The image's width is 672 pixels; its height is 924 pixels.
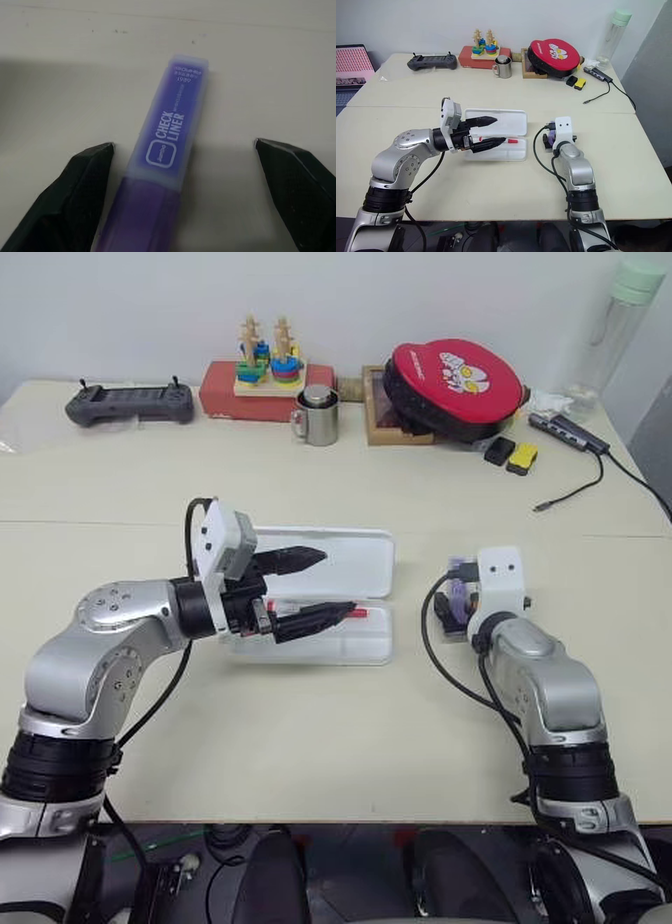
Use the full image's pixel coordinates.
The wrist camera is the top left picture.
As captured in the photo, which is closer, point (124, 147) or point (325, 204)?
point (325, 204)

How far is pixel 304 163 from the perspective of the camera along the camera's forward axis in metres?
0.068

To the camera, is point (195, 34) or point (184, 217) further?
point (195, 34)

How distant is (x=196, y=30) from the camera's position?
0.163 m

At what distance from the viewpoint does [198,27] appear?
0.540ft

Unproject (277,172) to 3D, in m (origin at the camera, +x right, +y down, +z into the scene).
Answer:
(0.044, 0.018, 0.080)

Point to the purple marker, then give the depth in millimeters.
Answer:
(166, 137), 95 millimeters

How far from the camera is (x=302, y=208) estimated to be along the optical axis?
6.7cm

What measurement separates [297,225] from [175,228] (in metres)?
0.045

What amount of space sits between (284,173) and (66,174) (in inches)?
3.03

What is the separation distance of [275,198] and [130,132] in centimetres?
7.4

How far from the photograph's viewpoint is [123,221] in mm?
76

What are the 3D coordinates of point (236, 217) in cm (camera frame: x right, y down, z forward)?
(3.1, 3.9, 8.8)

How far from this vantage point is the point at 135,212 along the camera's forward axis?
78 mm

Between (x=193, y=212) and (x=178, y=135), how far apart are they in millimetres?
34

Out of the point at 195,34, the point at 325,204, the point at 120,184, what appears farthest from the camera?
the point at 195,34

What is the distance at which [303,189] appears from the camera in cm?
6.7

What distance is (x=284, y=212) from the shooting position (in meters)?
0.076
